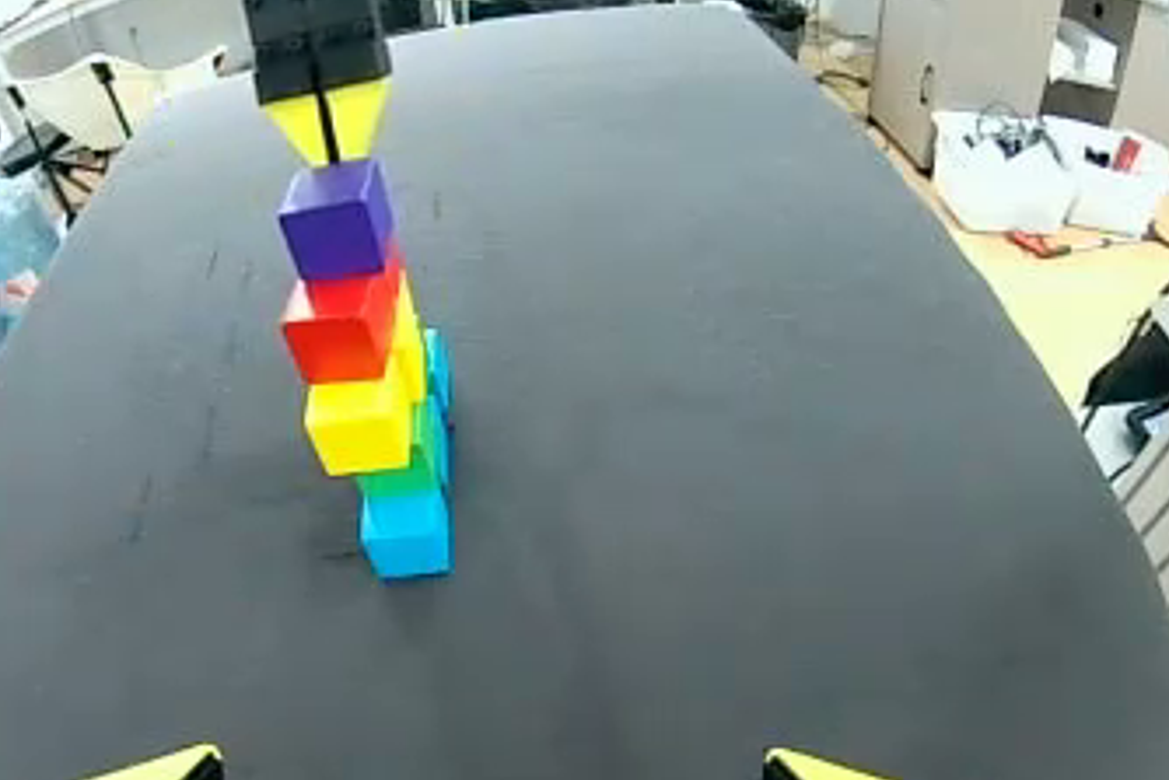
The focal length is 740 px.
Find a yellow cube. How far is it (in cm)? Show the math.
Pixel: (358, 421)
Edges: (312, 440), (412, 407)
Apparent size = √((412 - 312)² + (440 - 407)²) = 105 px
Actual size ≈ 3.7 cm
Depth = focal length × actual size / apparent size = 740 × 3.7 / 105 = 26.1 cm
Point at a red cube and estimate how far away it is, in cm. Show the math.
Pixel: (341, 316)
Edges: (336, 280), (370, 376)
Apparent size = √((370 - 336)² + (376 - 280)²) = 102 px
Actual size ≈ 3.5 cm
Depth = focal length × actual size / apparent size = 740 × 3.5 / 102 = 25.4 cm
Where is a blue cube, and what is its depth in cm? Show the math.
Pixel: (404, 526)
Edges: (361, 541), (448, 530)
Apparent size = √((448 - 361)² + (541 - 530)²) = 88 px
Actual size ≈ 3.5 cm
Depth = focal length × actual size / apparent size = 740 × 3.5 / 88 = 29.4 cm
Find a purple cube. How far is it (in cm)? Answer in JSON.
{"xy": [334, 215], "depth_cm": 22.7}
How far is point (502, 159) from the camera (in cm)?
50.7
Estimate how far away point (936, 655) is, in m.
0.254
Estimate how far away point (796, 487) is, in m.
0.310
